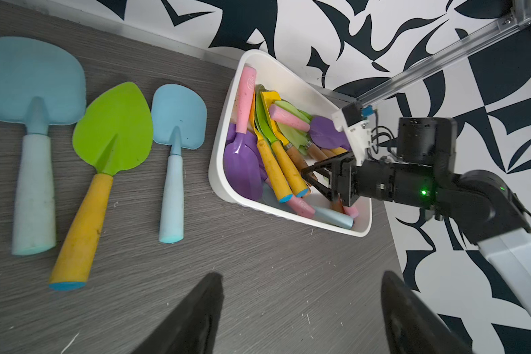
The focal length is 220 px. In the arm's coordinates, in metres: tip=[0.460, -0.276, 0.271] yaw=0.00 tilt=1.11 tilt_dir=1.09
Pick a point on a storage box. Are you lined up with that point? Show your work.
Storage box: pixel (220, 160)
Spot straight below the gripper: (150, 278)
Gap right in the image ~ 0.028 m
Gap up in the image ~ 0.123 m
Image right, in the arm's axes = (cos(yaw), sin(yaw)) = (cos(0.00), sin(0.00)) = (1.000, 0.000)
Image up, in the arm's axes = (-sin(yaw), cos(yaw)) = (0.000, 1.000)
Move = gap right * image right + gap up * image up = 0.028 * (1.000, 0.000) + 0.123 * (0.000, 1.000) = (0.028, 0.123) m
Goal = tip + move = (0.460, -0.276) + (0.028, 0.123) = (0.488, -0.153) m
Distance to move = sqrt(0.028**2 + 0.123**2) = 0.126 m
Lined up (within 0.02 m)? 0.126 >= 0.02, so no
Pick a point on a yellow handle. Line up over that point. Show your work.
Yellow handle: pixel (84, 237)
Spot straight below the gripper: (150, 278)
Gap right in the image ~ -0.070 m
Gap up in the image ~ 0.034 m
Image right, in the arm's axes = (cos(yaw), sin(yaw)) = (cos(0.00), sin(0.00)) = (1.000, 0.000)
Image up, in the arm's axes = (-sin(yaw), cos(yaw)) = (0.000, 1.000)
Move = gap right * image right + gap up * image up = -0.070 * (1.000, 0.000) + 0.034 * (0.000, 1.000) = (-0.070, 0.034) m
Goal = tip + move = (0.460, -0.276) + (-0.070, 0.034) = (0.390, -0.242) m
Distance to move = sqrt((-0.070)**2 + 0.034**2) = 0.078 m
Lined up before the move (within 0.02 m)? 0.078 >= 0.02, so no
